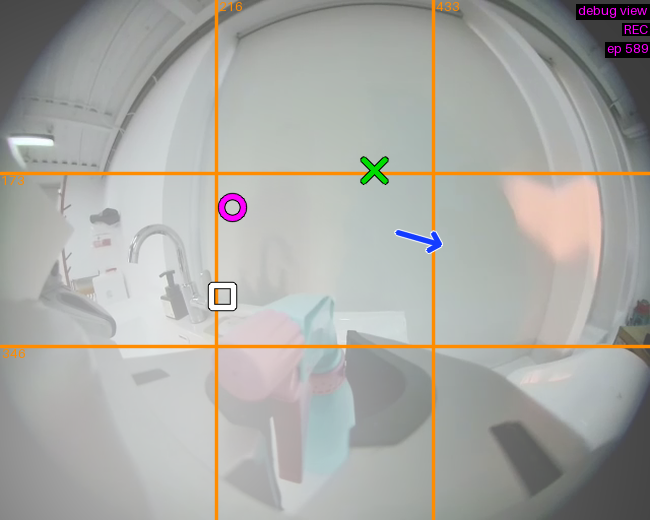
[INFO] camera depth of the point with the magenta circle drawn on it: 50.2 centimeters.
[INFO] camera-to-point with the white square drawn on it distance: 55.6 centimeters.
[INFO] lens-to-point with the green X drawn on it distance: 39.5 centimeters.
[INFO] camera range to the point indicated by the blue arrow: 38.2 centimeters.
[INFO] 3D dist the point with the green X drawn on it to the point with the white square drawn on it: 71.6 centimeters.
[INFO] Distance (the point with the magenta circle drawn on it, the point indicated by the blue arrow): 70.0 centimeters.
